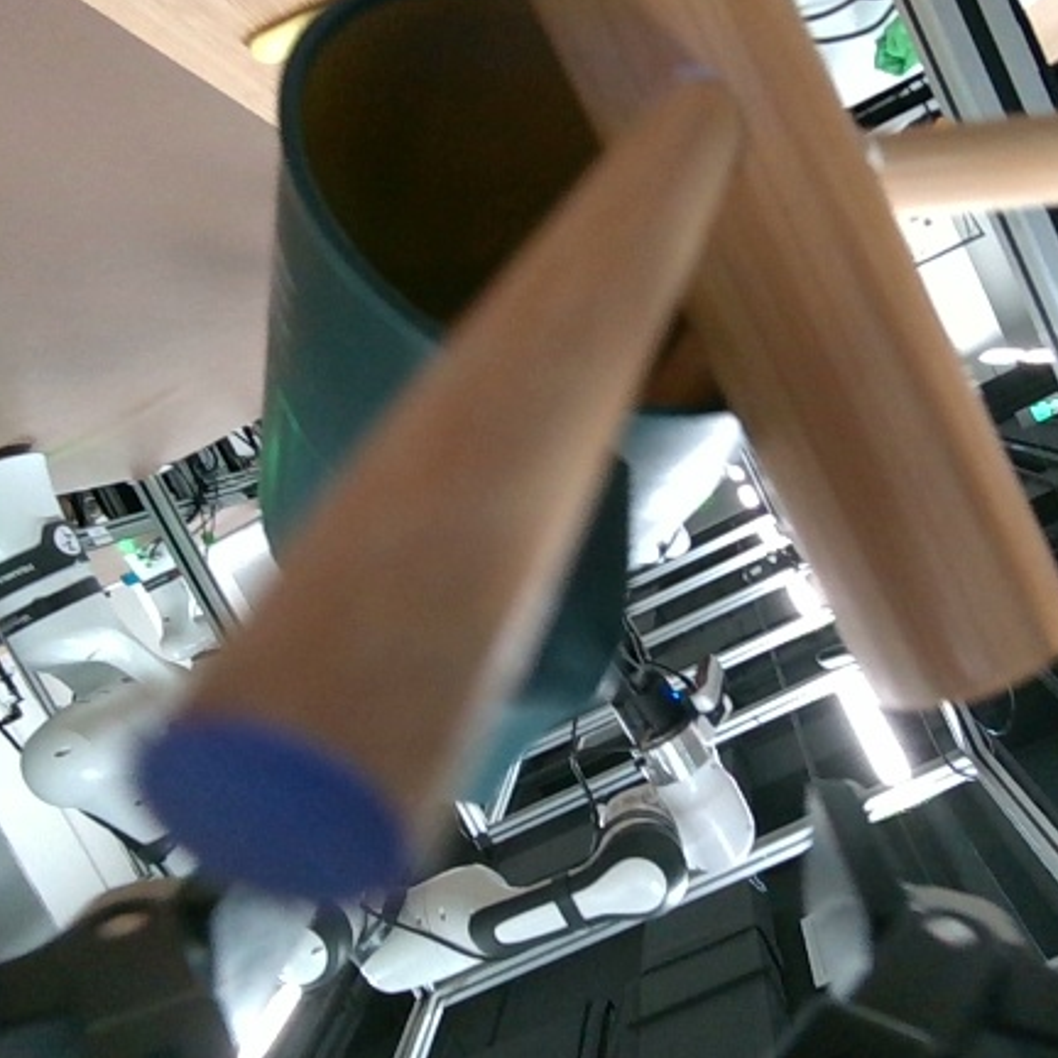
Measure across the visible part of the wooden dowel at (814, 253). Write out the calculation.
Real size ~ 2.2 cm
Opposite edges: (689, 315), (889, 217)
Size in the image = sqrt((889 - 689)**2 + (315 - 217)**2) = 223 px
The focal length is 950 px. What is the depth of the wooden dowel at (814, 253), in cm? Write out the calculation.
Depth = focal length * real size / size in the image = 950 * 2.2 / 223 = 9.4 cm
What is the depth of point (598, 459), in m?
0.055
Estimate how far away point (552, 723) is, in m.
0.127
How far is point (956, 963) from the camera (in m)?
0.103
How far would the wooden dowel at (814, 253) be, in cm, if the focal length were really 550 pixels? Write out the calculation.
Depth = focal length * real size / size in the image = 550 * 2.2 / 223 = 5.4 cm
